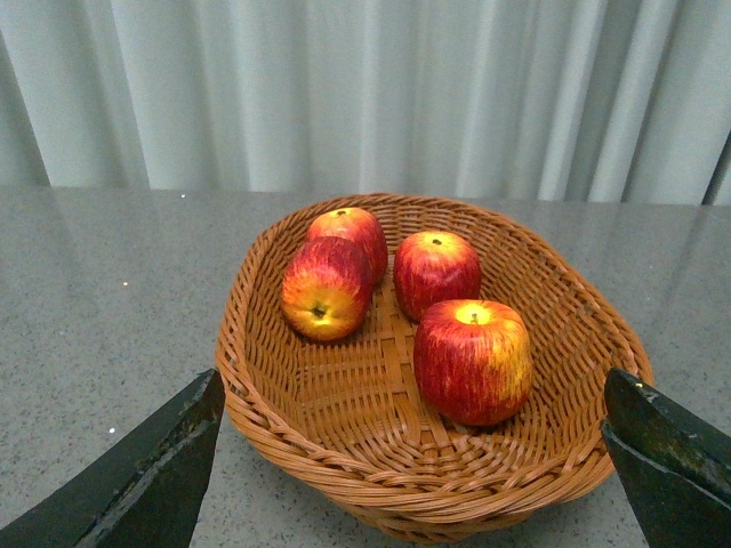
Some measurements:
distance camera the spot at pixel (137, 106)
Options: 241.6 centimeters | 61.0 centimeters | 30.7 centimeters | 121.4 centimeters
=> 61.0 centimeters
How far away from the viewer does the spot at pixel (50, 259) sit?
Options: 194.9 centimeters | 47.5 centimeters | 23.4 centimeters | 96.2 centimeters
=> 47.5 centimeters
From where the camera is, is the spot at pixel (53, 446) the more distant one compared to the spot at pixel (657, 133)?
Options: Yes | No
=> No
